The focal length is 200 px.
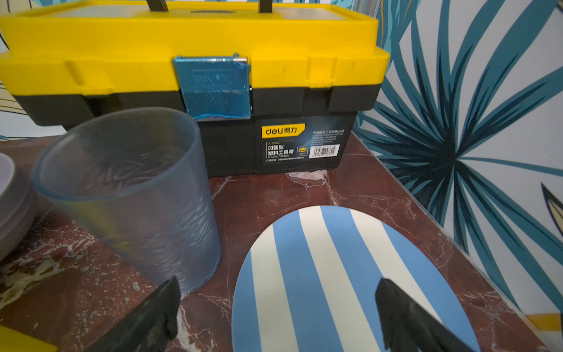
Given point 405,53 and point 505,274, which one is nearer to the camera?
point 505,274

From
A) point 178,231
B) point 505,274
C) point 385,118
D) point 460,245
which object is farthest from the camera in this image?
point 385,118

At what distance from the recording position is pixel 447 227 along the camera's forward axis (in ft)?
1.017

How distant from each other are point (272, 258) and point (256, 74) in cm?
17.4

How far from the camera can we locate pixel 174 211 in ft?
0.385

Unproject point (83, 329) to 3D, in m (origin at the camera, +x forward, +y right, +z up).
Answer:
(0.167, -0.167, -0.121)

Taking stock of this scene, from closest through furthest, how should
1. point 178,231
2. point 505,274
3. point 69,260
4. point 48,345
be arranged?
1. point 178,231
2. point 48,345
3. point 69,260
4. point 505,274

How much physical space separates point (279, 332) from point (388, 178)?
0.813 ft

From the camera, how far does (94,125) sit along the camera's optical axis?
0.129 m

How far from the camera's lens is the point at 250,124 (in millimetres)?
235

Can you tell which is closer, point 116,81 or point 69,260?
point 116,81

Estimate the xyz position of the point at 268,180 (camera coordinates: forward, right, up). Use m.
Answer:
(0.298, -0.020, -0.006)

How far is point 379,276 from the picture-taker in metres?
0.210

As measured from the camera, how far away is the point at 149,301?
0.076m

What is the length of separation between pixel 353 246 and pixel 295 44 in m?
0.207

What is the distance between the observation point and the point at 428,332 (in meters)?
0.065

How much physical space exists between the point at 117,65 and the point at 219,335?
232 mm

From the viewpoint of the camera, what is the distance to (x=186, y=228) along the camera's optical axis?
13.4 cm

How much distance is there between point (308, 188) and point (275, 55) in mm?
167

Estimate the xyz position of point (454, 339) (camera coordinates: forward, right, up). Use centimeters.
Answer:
(6.2, 5.1, -4.5)

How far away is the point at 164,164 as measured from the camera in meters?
0.168

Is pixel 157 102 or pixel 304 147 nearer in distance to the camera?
pixel 157 102

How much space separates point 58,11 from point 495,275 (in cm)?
55.9
